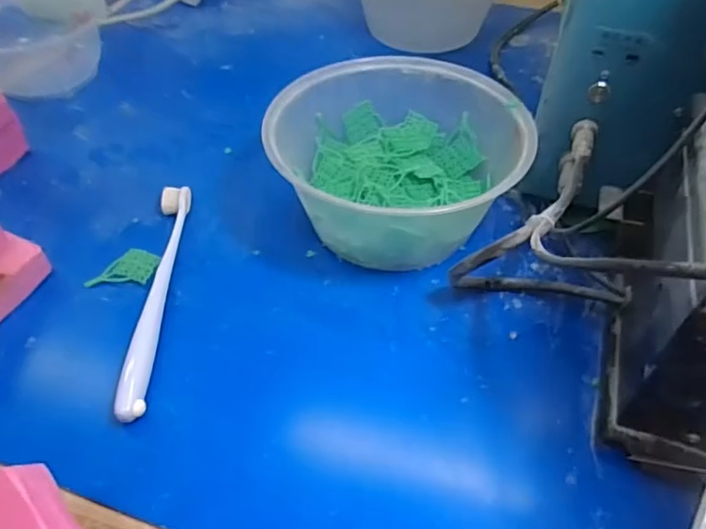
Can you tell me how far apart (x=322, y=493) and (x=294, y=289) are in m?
0.133

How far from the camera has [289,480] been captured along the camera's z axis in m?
0.287

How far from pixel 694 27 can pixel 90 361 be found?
37.1 centimetres

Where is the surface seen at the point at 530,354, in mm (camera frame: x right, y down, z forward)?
(103, 52, 331)

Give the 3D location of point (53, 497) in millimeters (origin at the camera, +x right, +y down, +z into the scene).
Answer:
(-118, 92, 223)

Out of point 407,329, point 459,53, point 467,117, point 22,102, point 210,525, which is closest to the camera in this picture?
point 210,525

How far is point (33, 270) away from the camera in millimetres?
361

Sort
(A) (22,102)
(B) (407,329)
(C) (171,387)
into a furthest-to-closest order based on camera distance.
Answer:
(A) (22,102)
(B) (407,329)
(C) (171,387)

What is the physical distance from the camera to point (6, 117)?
0.433 m

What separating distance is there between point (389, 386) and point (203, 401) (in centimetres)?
10.3

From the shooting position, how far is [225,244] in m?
0.394

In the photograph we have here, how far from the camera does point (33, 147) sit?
46.5 cm

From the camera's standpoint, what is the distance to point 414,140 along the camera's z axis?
41.9cm

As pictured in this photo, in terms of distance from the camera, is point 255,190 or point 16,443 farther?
point 255,190

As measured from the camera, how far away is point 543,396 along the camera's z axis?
12.21 inches

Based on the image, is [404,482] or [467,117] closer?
[404,482]

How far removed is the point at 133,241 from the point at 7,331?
0.313 ft

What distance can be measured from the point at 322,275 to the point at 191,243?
9.5 centimetres

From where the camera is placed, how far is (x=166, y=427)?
300 millimetres

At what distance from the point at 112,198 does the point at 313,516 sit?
0.279 m

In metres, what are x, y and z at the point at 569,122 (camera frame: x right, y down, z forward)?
(0.135, -0.088, 0.356)

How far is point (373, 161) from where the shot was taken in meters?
0.403

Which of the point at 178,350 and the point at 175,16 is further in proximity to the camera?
the point at 175,16
